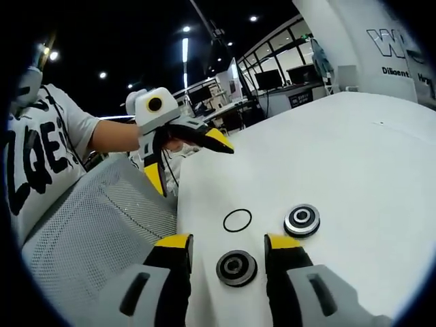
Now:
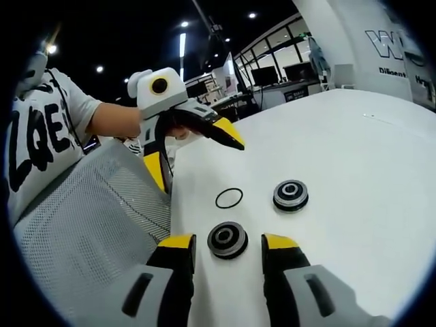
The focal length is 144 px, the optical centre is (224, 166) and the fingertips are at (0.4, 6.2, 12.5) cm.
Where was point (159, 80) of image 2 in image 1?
[154, 99]
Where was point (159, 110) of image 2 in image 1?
[155, 126]
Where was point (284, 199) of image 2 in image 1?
[295, 227]
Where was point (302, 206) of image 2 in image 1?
[313, 232]
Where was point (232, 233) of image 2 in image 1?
[242, 263]
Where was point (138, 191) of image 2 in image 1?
[141, 203]
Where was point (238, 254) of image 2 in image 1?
[248, 282]
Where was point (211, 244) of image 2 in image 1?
[220, 273]
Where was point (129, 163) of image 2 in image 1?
[131, 177]
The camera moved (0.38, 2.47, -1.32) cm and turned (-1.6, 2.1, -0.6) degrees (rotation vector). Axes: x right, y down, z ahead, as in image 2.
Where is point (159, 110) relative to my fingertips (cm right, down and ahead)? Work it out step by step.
Same point in image 1: (155, 126)
Lens distortion: too large to triangulate
Depth by eye ≈ 18.8 cm
Right of the camera ≈ -9.8 cm
Down from the camera ≈ -8.4 cm
Offset = (right, down, depth) - fingertips = (-9.8, -8.4, 18.8) - (0.4, 6.2, 12.5) = (-10.2, -14.6, 6.3) cm
Would the fingertips close on that exact spot? no
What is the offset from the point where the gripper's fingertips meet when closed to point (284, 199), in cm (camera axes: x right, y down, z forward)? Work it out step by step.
Same point in image 1: (295, 227)
Lens distortion: too large to triangulate
Depth by eye ≈ 15.0 cm
Right of the camera ≈ 6.7 cm
Down from the camera ≈ 3.8 cm
Offset = (right, down, depth) - fingertips = (6.7, 3.8, 15.0) - (0.4, 6.2, 12.5) = (6.3, -2.4, 2.5) cm
Would the fingertips close on that exact spot? no
